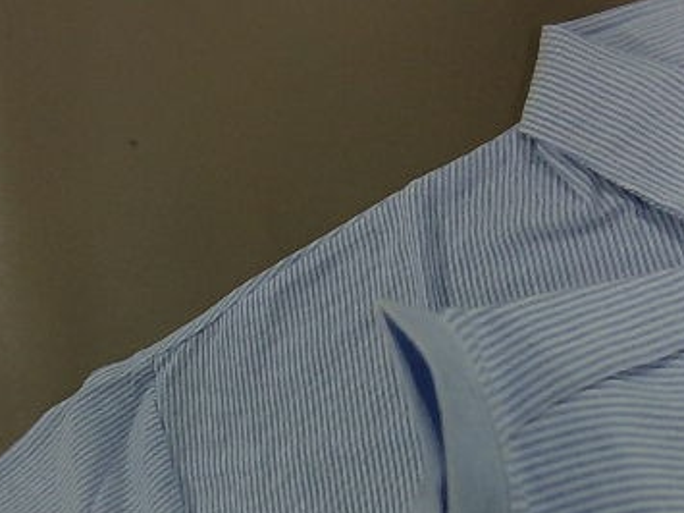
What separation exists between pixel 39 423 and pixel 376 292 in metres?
0.16

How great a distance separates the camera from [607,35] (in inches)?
13.56

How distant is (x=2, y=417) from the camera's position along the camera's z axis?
38.9 cm

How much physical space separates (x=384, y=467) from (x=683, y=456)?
0.330ft

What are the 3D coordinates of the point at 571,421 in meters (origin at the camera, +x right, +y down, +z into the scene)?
(0.071, 0.051, 0.277)

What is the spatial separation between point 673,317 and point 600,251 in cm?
3.8

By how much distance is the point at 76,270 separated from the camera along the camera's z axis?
40.2 cm

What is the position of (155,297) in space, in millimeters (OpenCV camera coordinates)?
(-81, 18, 382)

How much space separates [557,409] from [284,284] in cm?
12.5

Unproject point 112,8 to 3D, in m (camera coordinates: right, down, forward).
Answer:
(-0.113, -0.122, 0.448)

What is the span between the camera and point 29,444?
0.38m

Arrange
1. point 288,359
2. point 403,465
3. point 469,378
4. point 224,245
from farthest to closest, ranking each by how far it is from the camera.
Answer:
1. point 224,245
2. point 288,359
3. point 403,465
4. point 469,378

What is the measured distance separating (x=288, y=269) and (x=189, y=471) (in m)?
0.09

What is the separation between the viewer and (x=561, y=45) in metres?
0.34

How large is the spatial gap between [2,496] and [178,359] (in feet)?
0.33

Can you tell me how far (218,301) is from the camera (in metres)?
0.37

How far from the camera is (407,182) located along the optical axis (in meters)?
0.36

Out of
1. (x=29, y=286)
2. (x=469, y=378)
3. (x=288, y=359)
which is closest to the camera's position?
(x=469, y=378)

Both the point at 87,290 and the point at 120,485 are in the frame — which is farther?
the point at 87,290

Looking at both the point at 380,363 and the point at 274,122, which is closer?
the point at 380,363

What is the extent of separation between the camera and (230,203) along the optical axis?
38.3 cm

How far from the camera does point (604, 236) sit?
31.9 centimetres

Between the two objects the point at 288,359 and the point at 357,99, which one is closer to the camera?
the point at 288,359
